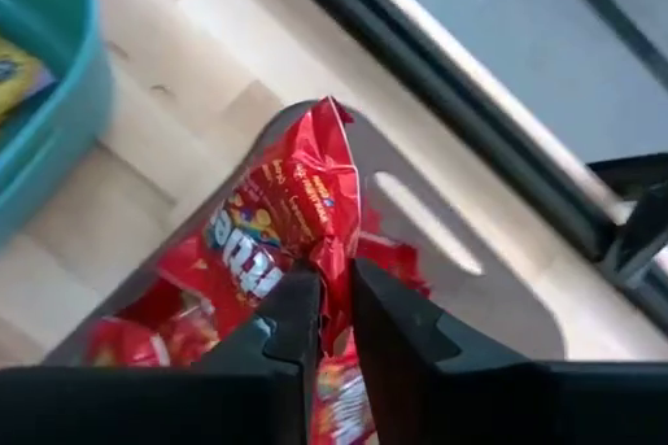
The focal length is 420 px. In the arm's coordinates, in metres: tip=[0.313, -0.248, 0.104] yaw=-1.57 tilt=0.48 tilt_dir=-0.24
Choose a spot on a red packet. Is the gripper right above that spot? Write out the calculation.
Red packet: pixel (286, 219)
Going straight down, the gripper lands at: (297, 267)
Offset right in the image ≈ -0.015 m
Offset up in the image ≈ 0.016 m
Image right, in the arm's axes = (cos(yaw), sin(yaw)) = (cos(-1.57), sin(-1.57)) = (0.001, -1.000)
Image up, in the arm's axes = (-sin(yaw), cos(yaw)) = (1.000, 0.001)
Move = offset right · image right + offset up · image up = -0.015 · (0.001, -1.000) + 0.016 · (1.000, 0.001) = (0.016, 0.015) m
New position = tip + move = (0.313, -0.248) + (0.016, 0.015) = (0.329, -0.233) m
Distance to move = √(0.016² + 0.015²) = 0.022 m
Lined up (within 0.02 m)? 0.022 ≥ 0.02, so no
